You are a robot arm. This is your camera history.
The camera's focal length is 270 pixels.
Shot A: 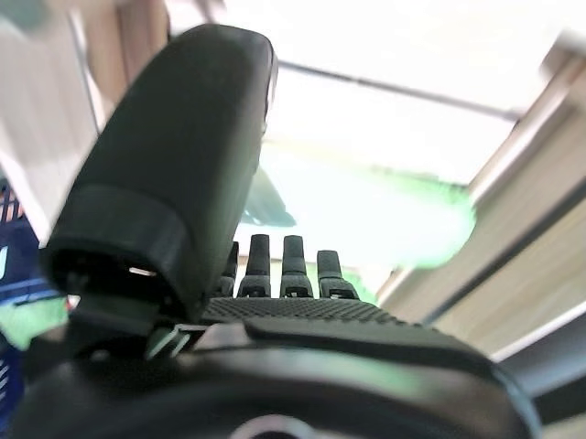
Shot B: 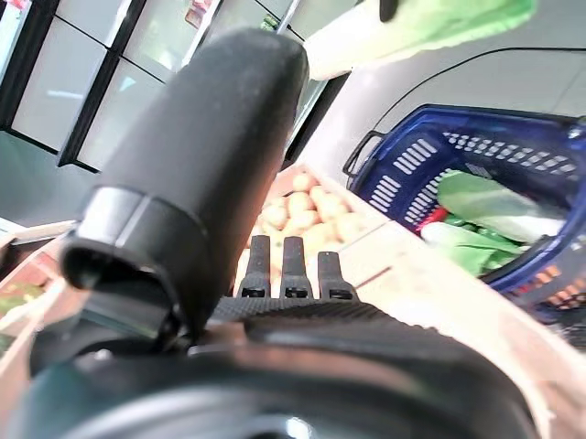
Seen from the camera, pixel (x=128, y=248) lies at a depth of 1.9 inches.
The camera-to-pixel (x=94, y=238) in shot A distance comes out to 1.9 inches.
